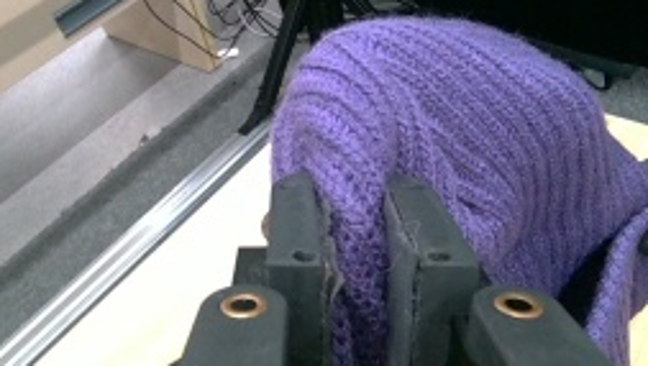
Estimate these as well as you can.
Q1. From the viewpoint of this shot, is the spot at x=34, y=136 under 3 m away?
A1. Yes

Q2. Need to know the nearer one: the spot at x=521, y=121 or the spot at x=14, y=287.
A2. The spot at x=521, y=121

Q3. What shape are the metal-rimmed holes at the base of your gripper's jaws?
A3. The metal-rimmed holes are round.

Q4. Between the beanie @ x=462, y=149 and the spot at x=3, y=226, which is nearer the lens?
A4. The beanie @ x=462, y=149

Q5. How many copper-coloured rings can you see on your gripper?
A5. There are two copper-coloured rings on my gripper.

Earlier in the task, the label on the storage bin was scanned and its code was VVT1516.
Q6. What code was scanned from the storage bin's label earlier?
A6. The code scanned from the storage bin's label was VVT1516.

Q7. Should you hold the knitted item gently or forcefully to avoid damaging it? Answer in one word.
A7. Gently

